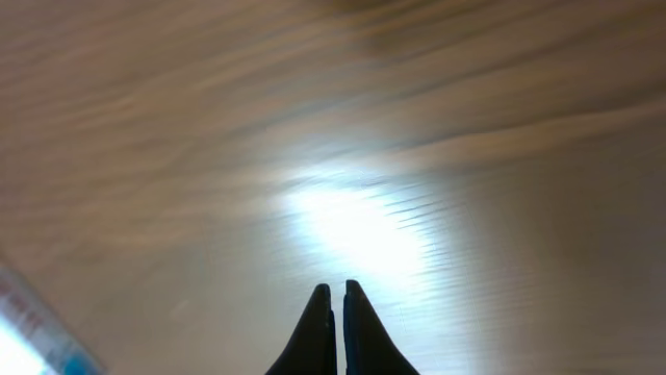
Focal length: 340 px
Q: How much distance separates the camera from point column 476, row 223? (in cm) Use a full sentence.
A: The z-distance from the camera to point column 476, row 223 is 18.8 centimeters.
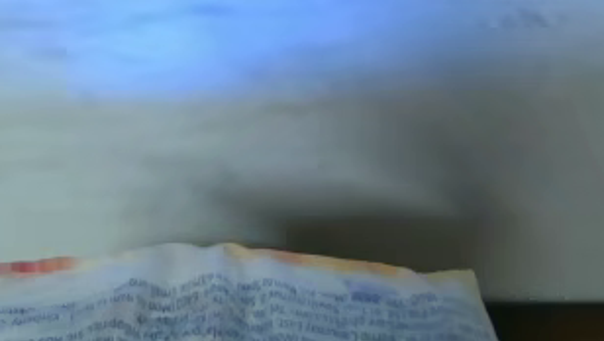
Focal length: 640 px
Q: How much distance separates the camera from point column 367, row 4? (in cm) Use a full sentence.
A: The z-distance from the camera to point column 367, row 4 is 13.7 centimeters.
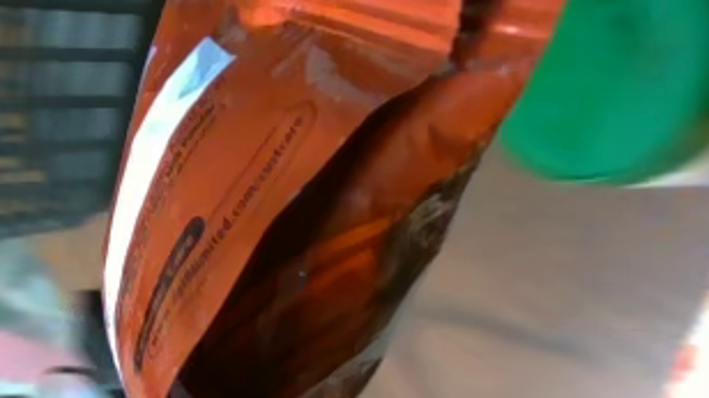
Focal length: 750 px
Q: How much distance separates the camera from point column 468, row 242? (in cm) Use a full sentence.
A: The z-distance from the camera to point column 468, row 242 is 34.4 centimeters.
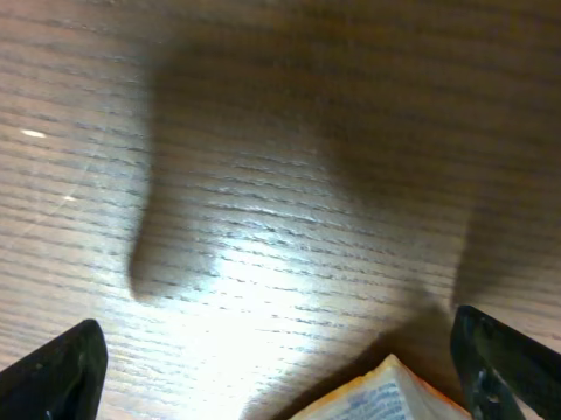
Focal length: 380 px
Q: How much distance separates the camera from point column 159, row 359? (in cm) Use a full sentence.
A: The z-distance from the camera to point column 159, row 359 is 11.9 centimeters.
